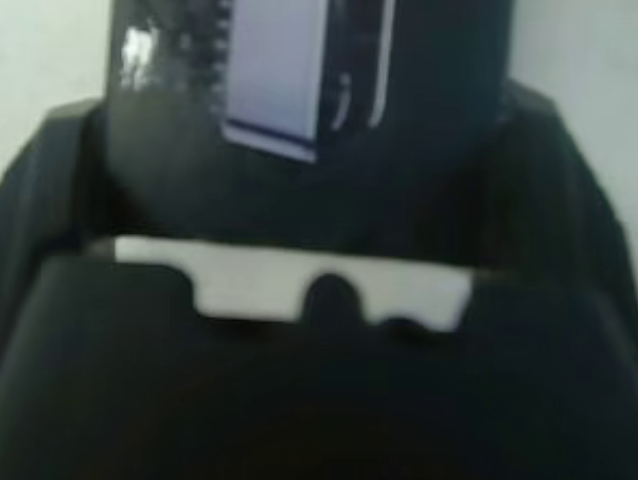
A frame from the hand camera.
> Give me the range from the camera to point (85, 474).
Approx. 1.8 inches
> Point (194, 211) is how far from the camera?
Approx. 3.5 inches
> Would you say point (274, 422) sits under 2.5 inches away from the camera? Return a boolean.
True
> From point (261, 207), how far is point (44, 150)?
Approx. 1.2 inches
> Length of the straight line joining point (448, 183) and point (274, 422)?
Approx. 2.0 inches
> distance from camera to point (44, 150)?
Approx. 3.2 inches
